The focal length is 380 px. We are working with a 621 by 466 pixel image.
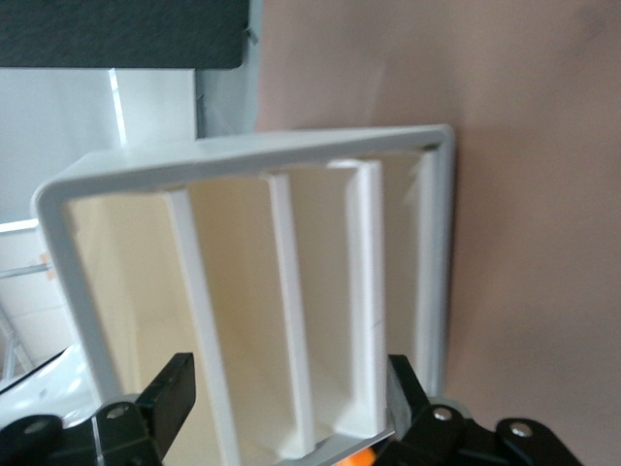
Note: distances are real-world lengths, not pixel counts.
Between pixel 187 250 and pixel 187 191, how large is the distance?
3.5cm

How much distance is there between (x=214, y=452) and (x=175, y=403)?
20.0cm

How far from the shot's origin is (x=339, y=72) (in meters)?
0.45

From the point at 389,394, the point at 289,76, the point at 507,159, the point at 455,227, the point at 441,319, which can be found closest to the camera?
the point at 389,394

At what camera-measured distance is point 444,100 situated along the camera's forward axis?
318 millimetres

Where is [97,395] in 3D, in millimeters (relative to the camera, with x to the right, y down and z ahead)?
(-129, 95, 223)

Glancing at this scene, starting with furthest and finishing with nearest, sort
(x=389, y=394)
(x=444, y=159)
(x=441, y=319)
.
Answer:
1. (x=441, y=319)
2. (x=444, y=159)
3. (x=389, y=394)

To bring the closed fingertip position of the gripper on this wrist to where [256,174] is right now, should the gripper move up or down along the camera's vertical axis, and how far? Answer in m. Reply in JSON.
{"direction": "up", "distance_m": 0.102}

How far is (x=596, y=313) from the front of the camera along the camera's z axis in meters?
0.24

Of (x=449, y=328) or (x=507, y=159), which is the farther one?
(x=449, y=328)

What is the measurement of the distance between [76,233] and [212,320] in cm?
9.4

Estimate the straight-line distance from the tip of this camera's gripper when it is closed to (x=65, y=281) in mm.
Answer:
133

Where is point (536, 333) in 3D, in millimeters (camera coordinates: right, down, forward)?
(168, 73, 281)

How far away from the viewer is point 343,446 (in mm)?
344

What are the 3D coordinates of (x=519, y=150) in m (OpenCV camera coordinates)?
(0.148, -0.062, 0.268)

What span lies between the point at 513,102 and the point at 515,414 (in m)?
0.25

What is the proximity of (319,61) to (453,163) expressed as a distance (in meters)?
0.25

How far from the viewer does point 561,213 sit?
0.25 m

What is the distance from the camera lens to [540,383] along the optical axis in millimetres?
285

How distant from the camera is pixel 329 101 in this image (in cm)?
47.7

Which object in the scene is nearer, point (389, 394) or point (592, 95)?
point (389, 394)

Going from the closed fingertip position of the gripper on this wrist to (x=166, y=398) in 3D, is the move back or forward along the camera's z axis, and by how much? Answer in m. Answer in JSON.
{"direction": "back", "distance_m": 0.040}

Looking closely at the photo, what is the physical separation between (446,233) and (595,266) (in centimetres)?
11.6

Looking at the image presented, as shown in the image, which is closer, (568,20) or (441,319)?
(568,20)

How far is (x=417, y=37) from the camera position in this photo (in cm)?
33.2

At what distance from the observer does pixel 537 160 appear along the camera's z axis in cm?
25.7

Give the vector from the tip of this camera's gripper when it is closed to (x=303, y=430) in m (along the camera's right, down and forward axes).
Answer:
(0.001, 0.104, 0.157)
